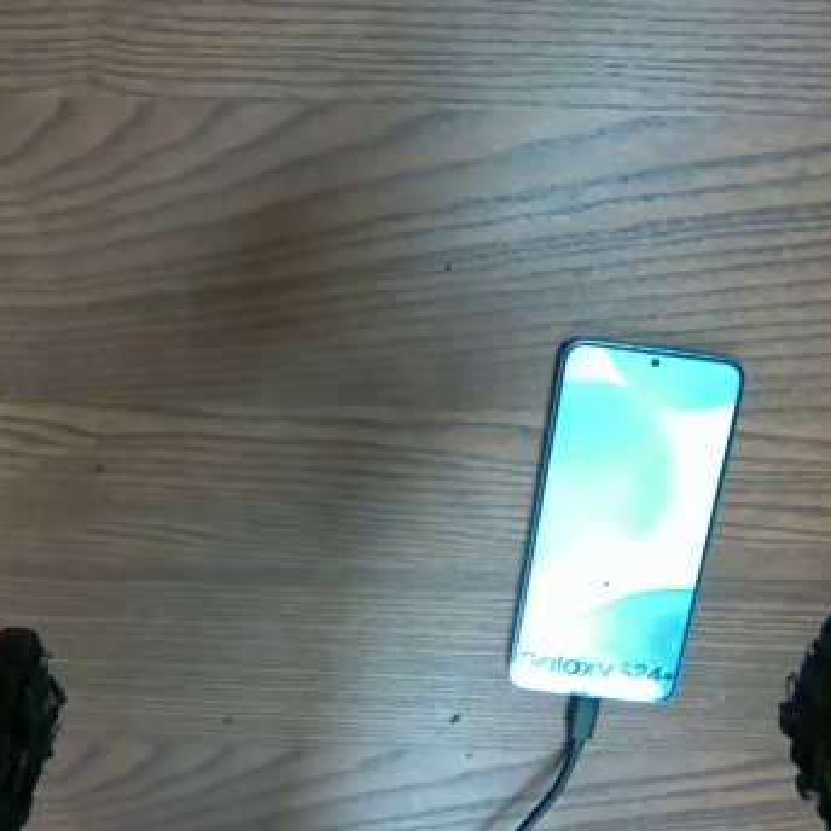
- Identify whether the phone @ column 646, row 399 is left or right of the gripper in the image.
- Right
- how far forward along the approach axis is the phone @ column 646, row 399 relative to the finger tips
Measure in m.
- 0.216 meters
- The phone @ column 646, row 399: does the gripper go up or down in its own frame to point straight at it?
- Down
